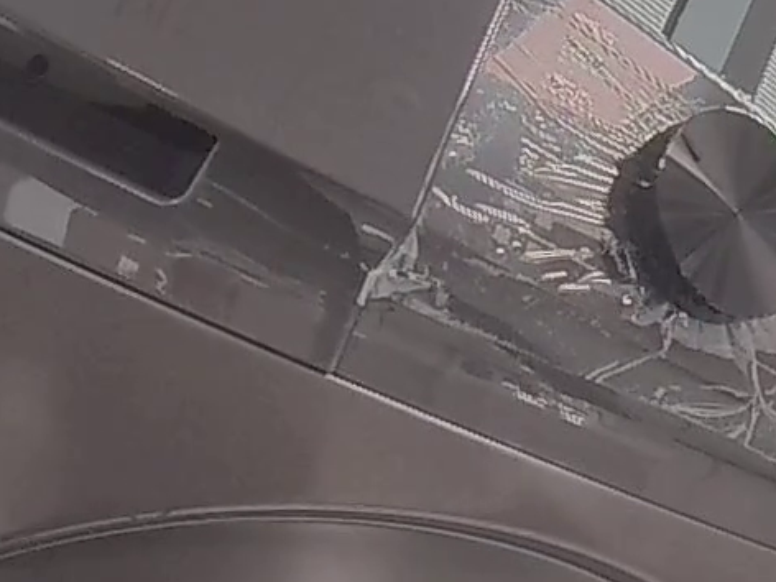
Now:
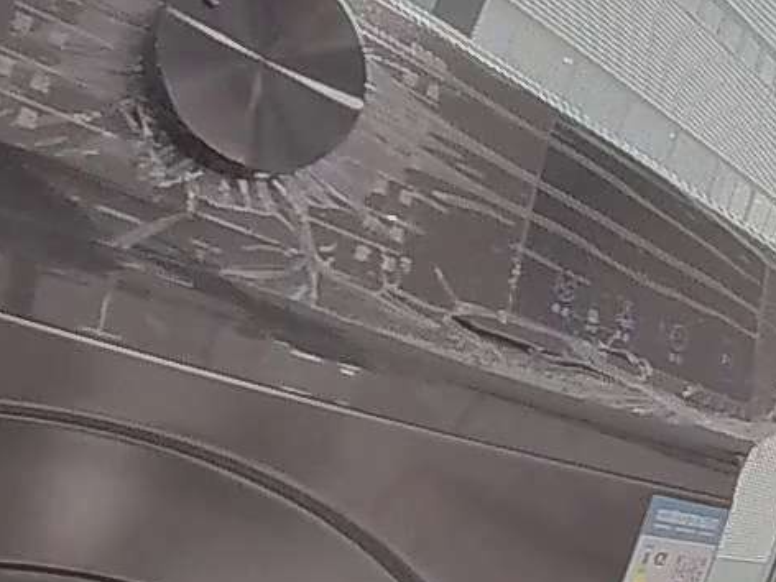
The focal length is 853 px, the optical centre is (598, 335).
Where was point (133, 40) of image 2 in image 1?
[621, 183]
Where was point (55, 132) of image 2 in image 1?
[555, 267]
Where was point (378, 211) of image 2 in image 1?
out of view
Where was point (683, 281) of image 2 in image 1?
out of view
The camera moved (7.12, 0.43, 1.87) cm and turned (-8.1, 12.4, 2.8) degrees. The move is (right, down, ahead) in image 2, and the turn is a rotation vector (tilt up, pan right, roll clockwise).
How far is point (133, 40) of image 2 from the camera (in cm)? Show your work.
Same point in image 1: (621, 183)
Lens distortion: too large to triangulate
Depth by eye ≈ 18.9 cm
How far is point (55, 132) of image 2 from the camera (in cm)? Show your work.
Same point in image 1: (555, 267)
Lens distortion: too large to triangulate
Depth by eye ≈ 17.7 cm
